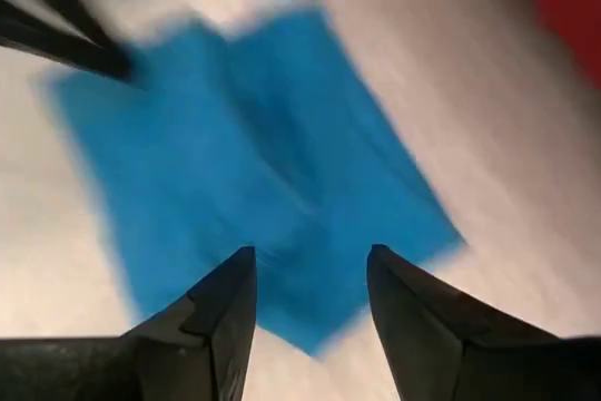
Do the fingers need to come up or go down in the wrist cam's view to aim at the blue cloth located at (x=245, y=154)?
up
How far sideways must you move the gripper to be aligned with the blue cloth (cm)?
2.7cm to the left
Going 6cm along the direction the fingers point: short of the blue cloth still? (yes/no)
yes
